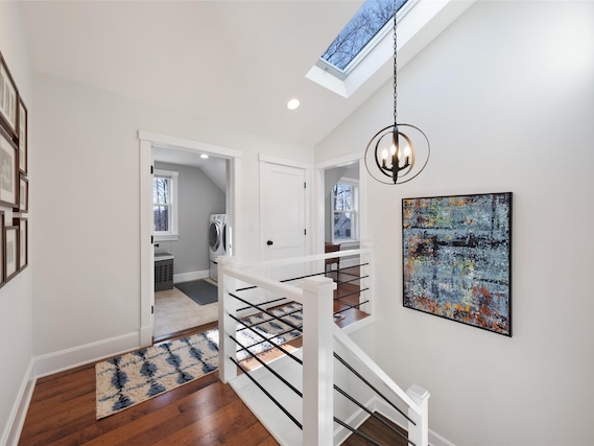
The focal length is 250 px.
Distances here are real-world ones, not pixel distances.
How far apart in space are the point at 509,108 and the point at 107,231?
3.77 m

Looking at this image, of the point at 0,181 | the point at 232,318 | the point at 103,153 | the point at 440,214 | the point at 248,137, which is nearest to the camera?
the point at 0,181

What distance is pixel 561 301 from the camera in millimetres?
2090

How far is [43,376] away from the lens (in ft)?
6.37

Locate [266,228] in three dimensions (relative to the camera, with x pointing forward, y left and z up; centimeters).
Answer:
(345, 42, -7)

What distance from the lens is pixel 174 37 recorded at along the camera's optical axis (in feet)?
6.71

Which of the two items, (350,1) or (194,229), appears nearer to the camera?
(350,1)

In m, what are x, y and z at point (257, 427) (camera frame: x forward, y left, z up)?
(1.52, 0.24, -1.23)

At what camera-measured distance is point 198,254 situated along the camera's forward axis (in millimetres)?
5365

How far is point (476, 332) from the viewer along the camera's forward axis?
2485 millimetres

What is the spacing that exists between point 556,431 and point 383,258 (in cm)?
192

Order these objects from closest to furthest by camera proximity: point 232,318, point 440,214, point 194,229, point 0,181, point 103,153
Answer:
point 0,181 < point 232,318 < point 103,153 < point 440,214 < point 194,229

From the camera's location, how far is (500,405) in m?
2.36

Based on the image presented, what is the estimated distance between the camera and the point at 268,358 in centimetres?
215

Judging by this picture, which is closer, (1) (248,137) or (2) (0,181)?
(2) (0,181)

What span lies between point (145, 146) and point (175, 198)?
2803 mm

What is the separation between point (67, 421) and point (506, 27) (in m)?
4.49

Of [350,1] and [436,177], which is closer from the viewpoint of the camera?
[350,1]

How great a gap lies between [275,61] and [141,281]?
8.27 ft

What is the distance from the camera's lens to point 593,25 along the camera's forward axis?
6.40ft

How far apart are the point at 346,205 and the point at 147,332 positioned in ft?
16.4

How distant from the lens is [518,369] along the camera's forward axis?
2.28 meters

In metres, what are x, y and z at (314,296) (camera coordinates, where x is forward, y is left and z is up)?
(1.16, -0.08, -0.33)
